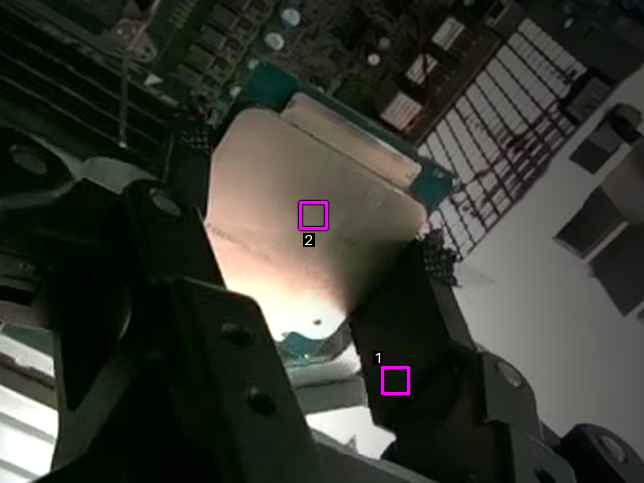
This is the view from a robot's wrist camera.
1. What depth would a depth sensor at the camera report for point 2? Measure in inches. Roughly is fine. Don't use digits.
Six inches.
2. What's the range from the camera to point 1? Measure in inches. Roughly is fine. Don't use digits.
Five inches.
